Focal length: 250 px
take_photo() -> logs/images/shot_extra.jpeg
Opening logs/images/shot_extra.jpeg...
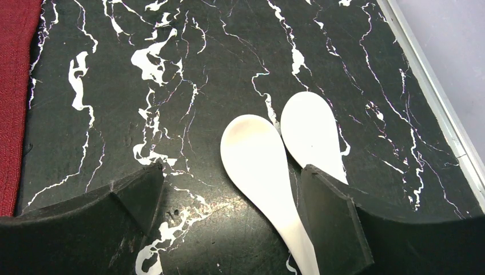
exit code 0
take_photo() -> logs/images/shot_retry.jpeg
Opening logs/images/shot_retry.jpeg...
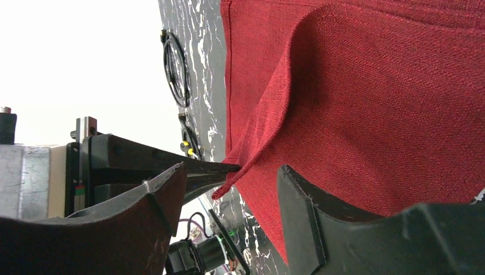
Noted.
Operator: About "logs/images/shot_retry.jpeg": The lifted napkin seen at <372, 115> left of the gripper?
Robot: no
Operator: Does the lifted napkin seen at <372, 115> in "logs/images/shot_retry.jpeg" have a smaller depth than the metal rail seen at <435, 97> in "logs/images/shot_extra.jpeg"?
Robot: yes
